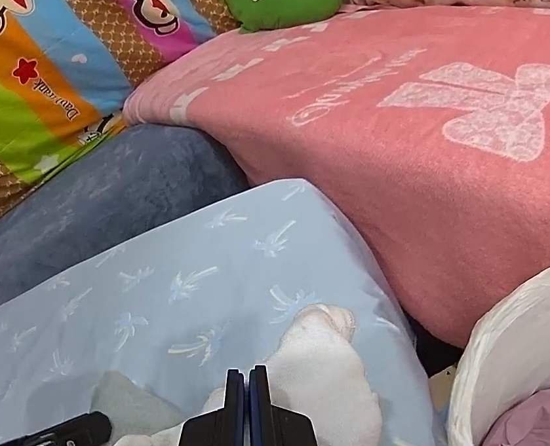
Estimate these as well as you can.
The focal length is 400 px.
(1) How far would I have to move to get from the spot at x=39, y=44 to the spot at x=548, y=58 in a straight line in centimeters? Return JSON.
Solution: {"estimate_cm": 103.0}
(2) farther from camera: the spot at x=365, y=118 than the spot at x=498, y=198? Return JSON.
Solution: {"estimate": true}
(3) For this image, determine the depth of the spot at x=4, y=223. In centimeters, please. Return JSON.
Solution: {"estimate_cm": 84.4}
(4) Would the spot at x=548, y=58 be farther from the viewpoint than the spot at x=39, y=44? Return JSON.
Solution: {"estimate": false}
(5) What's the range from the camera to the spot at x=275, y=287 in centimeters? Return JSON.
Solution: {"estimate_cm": 35.0}
